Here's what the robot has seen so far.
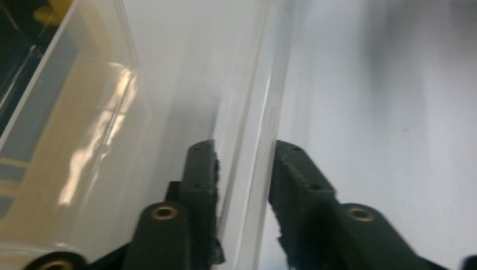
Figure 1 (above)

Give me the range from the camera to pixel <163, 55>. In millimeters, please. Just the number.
225

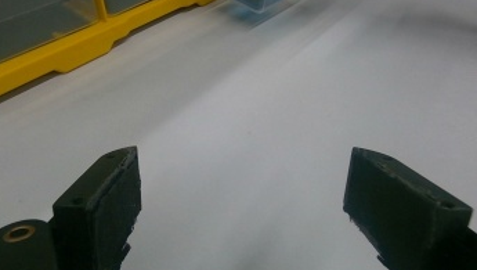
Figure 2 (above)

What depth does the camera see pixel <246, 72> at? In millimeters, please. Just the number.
295

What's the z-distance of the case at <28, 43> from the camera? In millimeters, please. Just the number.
244

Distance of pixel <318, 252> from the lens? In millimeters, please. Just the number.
182

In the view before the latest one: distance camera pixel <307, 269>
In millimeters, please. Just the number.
79

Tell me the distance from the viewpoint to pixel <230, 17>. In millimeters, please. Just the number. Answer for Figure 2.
366

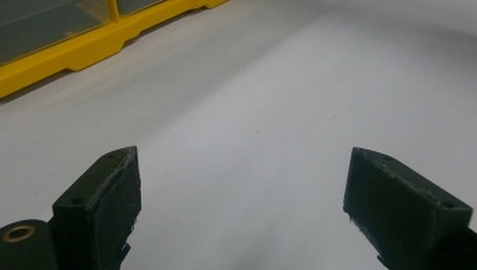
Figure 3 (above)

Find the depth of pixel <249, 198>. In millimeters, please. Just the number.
206

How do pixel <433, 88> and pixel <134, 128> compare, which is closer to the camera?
pixel <134, 128>

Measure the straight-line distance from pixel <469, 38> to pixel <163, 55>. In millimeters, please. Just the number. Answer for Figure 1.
246

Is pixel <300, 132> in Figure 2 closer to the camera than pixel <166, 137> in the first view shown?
No

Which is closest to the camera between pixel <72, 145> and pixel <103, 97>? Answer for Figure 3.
pixel <72, 145>

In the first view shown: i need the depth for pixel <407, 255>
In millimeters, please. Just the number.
60

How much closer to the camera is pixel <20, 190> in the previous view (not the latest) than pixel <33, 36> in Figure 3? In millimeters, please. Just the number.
58

